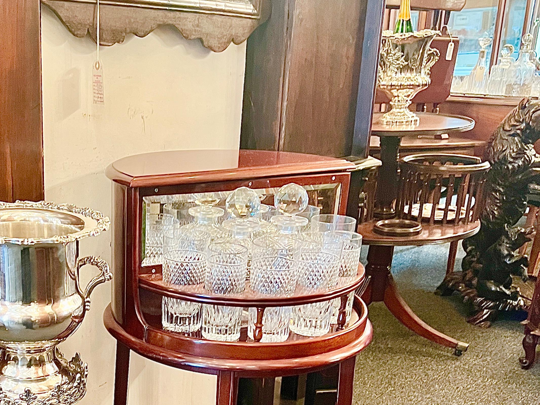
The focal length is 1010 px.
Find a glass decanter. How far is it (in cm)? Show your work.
Location: (479, 70)
Edges: (473, 94), (487, 35)
Apparent size = √((487 − 473)² + (94 − 35)²) = 61 px
True size ≈ 25.4 cm
Distance = focal length × true size / apparent size = 1010 × 25.4 / 61 = 420.6 cm
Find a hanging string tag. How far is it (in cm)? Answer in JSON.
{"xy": [98, 64], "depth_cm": 153.1}
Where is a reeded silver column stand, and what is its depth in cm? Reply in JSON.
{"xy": [30, 387], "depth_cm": 131.0}
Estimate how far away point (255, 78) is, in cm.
178.4
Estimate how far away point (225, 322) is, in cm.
140.1
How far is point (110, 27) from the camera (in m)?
1.509
